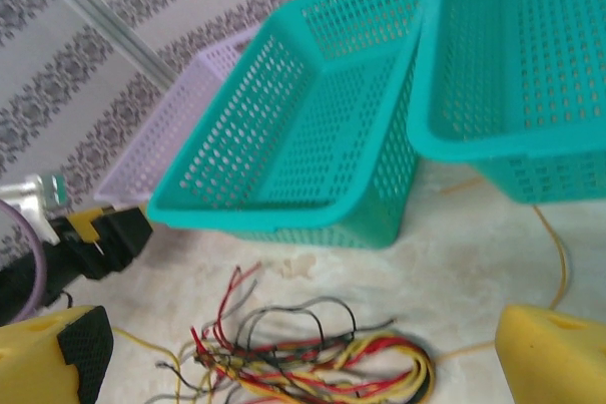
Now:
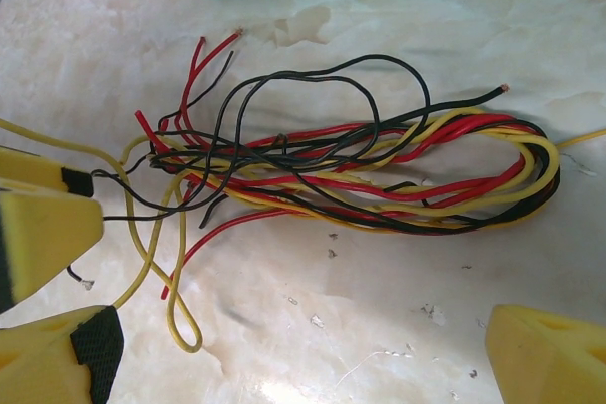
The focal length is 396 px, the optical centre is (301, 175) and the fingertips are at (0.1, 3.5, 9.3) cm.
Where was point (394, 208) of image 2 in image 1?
[339, 399]
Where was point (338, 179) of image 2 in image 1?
[305, 377]
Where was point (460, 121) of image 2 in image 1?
[379, 340]
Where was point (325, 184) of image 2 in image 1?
[298, 380]
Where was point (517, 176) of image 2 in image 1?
[406, 379]
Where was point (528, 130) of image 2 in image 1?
[415, 348]
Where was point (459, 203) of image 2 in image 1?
[373, 395]
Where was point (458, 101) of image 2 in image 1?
[370, 328]
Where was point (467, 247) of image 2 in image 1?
out of view
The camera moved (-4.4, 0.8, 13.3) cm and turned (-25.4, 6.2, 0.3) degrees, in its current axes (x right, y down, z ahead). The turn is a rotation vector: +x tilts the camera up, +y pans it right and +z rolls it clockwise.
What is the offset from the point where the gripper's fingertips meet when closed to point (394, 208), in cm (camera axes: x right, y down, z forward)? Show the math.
Match in image 1: (339, 399)
Lens distortion: small
Without the rotation = (339, 399) rotated by (25.4, -6.2, -0.3) degrees = (294, 203)
Parallax in x = 294 − 394 = -100 px
Pixels from centre = 294 − 301 = -7 px
Depth = (focal length × move right − pixels from centre × move ahead) / parallax = (396 × (-4.4) − (-7) × 13.3) / (-100) = (-1742.4 − (-93.1)) / (-100) = -1649.3 / (-100) = 16.5 cm
Right of the camera = (x − centre x) × depth / focal length = (394 − 301) × 16.5 / 396 = 3.9 cm
Down from the camera = (y − centre y) × depth / focal length = (208 − 175) × 16.5 / 396 = 1.4 cm
Offset = (right, down, depth) − fingertips = (3.9, 1.4, 16.5) − (0.1, 3.5, 9.3) = (3.8, -2.1, 7.2) cm
Would closing now pinch that exact spot? no
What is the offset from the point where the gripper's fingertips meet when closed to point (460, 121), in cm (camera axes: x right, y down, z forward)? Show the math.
Match in image 1: (379, 340)
Lens distortion: small
Without the rotation = (379, 340) rotated by (25.4, -6.2, -0.3) degrees = (331, 154)
Parallax in x = 331 − 460 = -129 px
Pixels from centre = 331 − 301 = 30 px
Depth = (focal length × move right − pixels from centre × move ahead) / parallax = (396 × (-4.4) − 30 × 13.3) / (-129) = (-1742.4 − 399) / (-129) = -2141.4 / (-129) = 16.6 cm
Right of the camera = (x − centre x) × depth / focal length = (460 − 301) × 16.6 / 396 = 6.7 cm
Down from the camera = (y − centre y) × depth / focal length = (121 − 175) × 16.6 / 396 = -2.3 cm
Offset = (right, down, depth) − fingertips = (6.7, -2.3, 16.6) − (0.1, 3.5, 9.3) = (6.6, -5.8, 7.3) cm
Would closing now pinch that exact spot? no
